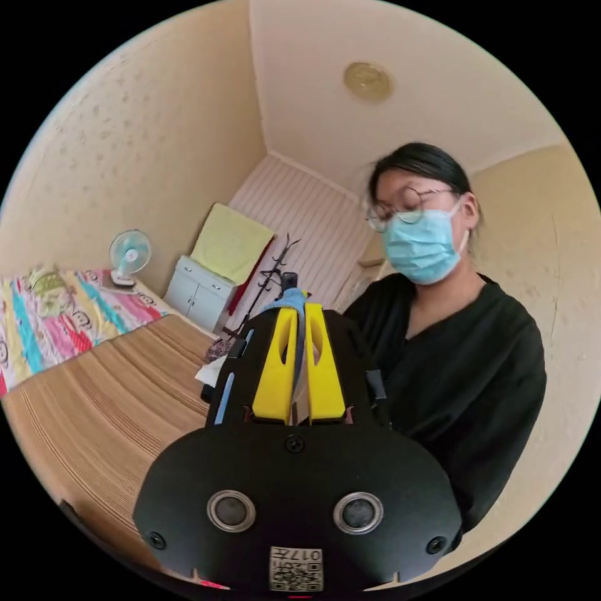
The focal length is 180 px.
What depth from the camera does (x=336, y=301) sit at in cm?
289.6

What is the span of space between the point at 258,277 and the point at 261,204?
119.7cm

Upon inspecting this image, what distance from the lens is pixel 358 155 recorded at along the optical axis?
1.78 m

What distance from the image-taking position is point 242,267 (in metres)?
2.35

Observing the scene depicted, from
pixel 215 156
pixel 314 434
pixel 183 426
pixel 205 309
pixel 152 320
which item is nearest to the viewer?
pixel 314 434

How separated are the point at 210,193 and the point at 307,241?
1.60 metres

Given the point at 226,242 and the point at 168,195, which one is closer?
the point at 168,195

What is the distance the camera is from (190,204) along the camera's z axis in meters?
1.62

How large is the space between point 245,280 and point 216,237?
2.506ft

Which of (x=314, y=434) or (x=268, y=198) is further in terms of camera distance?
(x=268, y=198)

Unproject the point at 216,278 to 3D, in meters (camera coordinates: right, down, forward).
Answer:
(-1.156, -0.372, 2.175)

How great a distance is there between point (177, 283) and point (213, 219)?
1.05 metres

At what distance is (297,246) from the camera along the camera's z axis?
2685 millimetres

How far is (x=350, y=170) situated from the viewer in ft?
7.06

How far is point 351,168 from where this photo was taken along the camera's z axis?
210.1 cm

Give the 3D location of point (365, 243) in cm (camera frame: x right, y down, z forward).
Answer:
(107.3, -108.9, 284.3)

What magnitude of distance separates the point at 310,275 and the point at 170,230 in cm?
205.9

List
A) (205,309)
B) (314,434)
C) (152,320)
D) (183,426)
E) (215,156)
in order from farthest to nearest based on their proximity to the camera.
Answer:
(205,309)
(215,156)
(152,320)
(183,426)
(314,434)

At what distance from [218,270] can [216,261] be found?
0.14 meters

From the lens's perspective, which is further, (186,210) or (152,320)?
(186,210)

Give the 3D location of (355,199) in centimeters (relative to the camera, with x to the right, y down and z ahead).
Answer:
(91.3, -187.2, 270.2)

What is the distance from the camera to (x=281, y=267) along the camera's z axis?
2.65 meters

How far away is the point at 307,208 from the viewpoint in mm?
2633
